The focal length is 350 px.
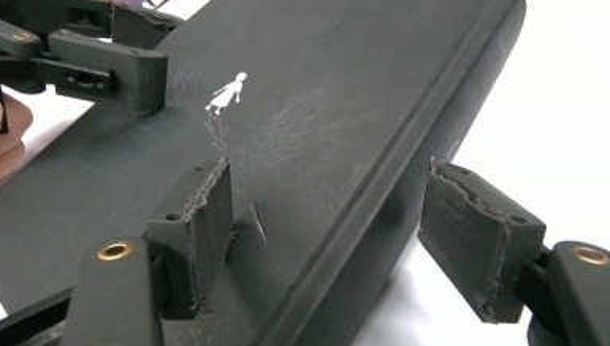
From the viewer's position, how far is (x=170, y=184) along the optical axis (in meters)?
0.117

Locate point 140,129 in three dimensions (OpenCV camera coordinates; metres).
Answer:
(-0.073, -0.019, 0.151)

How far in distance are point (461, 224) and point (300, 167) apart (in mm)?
45

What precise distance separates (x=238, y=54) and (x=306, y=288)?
116 mm

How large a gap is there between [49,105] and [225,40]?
7.13 inches

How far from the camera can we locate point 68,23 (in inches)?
6.78

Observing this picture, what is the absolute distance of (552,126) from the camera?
0.478 feet

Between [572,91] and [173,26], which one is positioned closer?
[572,91]

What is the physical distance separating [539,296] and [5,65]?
17.0 centimetres

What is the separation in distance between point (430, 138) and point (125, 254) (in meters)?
0.083

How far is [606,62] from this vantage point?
6.22 inches

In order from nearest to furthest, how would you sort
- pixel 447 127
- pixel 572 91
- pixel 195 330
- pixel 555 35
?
pixel 195 330 < pixel 447 127 < pixel 572 91 < pixel 555 35

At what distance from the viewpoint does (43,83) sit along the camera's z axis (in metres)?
0.131

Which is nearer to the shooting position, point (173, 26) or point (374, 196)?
point (374, 196)

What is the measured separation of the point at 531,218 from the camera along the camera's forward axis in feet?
0.220

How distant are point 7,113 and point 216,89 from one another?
11.1cm

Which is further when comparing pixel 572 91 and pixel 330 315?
pixel 572 91

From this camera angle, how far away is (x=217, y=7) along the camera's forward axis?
184 mm

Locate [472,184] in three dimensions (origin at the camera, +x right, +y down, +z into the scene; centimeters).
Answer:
(3.9, 0.3, 8.0)

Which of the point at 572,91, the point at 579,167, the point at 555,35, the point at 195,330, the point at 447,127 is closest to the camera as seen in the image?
the point at 195,330

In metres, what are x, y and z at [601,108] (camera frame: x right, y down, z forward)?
(0.124, -0.027, 0.145)

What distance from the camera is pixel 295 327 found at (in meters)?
0.078

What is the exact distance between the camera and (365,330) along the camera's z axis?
4.68 inches
